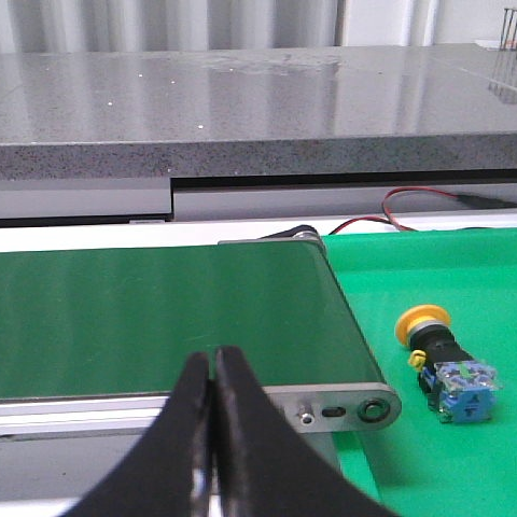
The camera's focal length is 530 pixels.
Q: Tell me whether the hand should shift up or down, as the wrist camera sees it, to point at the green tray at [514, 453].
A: Down from the camera's view.
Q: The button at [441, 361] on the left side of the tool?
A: no
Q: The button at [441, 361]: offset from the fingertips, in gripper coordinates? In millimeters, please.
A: The TCP reaches the button at [441, 361] after a tool-frame translation of 139 millimeters right, 112 millimeters down and 188 millimeters forward.
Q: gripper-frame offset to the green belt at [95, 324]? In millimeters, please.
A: Move 70 millimeters left, 80 millimeters down and 175 millimeters forward.
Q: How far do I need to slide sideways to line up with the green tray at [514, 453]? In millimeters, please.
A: Probably 169 millimeters right.
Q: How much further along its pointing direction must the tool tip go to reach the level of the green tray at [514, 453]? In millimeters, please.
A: 146 millimeters or so.
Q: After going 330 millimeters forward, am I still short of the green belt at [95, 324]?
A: no
